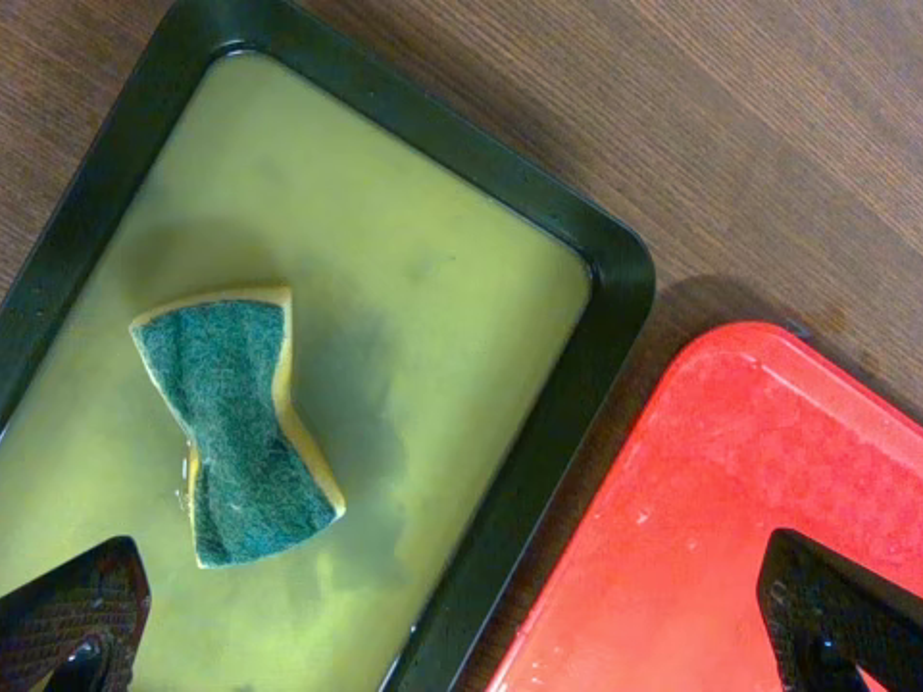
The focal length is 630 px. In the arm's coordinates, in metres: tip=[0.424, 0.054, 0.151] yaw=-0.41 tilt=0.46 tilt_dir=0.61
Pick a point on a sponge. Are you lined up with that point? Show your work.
Sponge: pixel (214, 339)
Where the gripper would land: (356, 404)
Offset right in the picture ≈ -0.050 m
Offset up in the picture ≈ 0.028 m
Picture right, in the arm's axes = (cos(yaw), sin(yaw)) = (cos(-0.41), sin(-0.41)) = (0.917, -0.399)
Picture up, in the arm's axes = (-sin(yaw), cos(yaw)) = (0.399, 0.917)
Move = offset right × picture right + offset up × picture up = -0.050 × (0.917, -0.399) + 0.028 × (0.399, 0.917) = (-0.035, 0.046) m
New position = tip + move = (0.424, 0.054) + (-0.035, 0.046) = (0.389, 0.100) m
Distance to move = √((-0.035)² + 0.046²) = 0.058 m
Lined up (within 0.02 m)? 0.058 ≥ 0.02, so no
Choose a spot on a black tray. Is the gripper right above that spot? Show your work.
Black tray: pixel (210, 27)
Where the gripper would land: (356, 404)
Offset right in the picture ≈ -0.051 m
Offset up in the picture ≈ 0.135 m
Picture right, in the arm's axes = (cos(yaw), sin(yaw)) = (cos(-0.41), sin(-0.41)) = (0.917, -0.399)
Picture up, in the arm's axes = (-sin(yaw), cos(yaw)) = (0.399, 0.917)
Move = offset right × picture right + offset up × picture up = -0.051 × (0.917, -0.399) + 0.135 × (0.399, 0.917) = (0.007, 0.144) m
New position = tip + move = (0.424, 0.054) + (0.007, 0.144) = (0.431, 0.198) m
Distance to move = √(0.007² + 0.144²) = 0.144 m
Lined up (within 0.02 m)? 0.144 ≥ 0.02, so no
